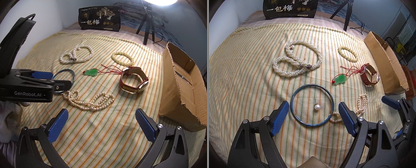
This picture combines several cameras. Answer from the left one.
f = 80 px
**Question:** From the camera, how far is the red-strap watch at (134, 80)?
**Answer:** 0.165 meters.

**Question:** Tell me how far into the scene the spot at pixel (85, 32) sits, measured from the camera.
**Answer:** 0.335 meters.

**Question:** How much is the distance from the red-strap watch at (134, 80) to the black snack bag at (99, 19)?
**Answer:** 0.381 meters.

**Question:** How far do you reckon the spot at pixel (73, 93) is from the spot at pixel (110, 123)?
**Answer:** 0.090 meters.

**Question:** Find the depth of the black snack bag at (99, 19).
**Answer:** 0.314 meters.

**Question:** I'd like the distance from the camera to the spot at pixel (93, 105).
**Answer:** 0.136 meters.

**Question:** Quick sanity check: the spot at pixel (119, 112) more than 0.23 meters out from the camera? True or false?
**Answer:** False.

